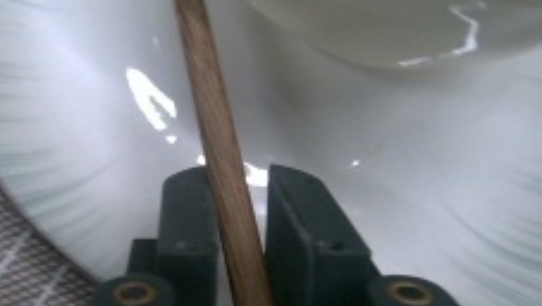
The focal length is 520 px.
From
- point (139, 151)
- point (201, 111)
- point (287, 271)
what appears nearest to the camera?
point (287, 271)

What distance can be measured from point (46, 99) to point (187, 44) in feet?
0.124

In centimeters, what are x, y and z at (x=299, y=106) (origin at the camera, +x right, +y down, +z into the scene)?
(0.7, -1.2, 14.0)

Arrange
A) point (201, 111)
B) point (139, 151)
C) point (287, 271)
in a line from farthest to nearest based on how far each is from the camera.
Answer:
1. point (139, 151)
2. point (201, 111)
3. point (287, 271)

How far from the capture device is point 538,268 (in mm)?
121

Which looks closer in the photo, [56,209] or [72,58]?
[56,209]

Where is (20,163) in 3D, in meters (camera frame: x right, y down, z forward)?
(-0.053, 0.002, 0.103)

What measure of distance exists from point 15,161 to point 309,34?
0.067 metres

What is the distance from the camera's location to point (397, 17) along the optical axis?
93mm

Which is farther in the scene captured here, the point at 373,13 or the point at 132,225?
the point at 132,225

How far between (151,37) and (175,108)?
0.070 ft

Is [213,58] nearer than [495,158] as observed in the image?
Yes

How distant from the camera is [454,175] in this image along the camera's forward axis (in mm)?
141

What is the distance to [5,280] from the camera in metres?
0.118

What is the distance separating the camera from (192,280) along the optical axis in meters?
0.074

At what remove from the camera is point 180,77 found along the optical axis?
5.34 inches

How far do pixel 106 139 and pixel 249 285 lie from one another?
0.186 ft

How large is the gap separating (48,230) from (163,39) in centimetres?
6.4

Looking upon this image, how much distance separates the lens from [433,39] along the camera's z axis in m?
0.099

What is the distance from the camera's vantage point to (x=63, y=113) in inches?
4.77

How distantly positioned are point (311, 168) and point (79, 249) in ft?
0.207

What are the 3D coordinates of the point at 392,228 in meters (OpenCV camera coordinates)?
(0.030, 0.019, 0.134)

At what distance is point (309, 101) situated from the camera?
141 mm
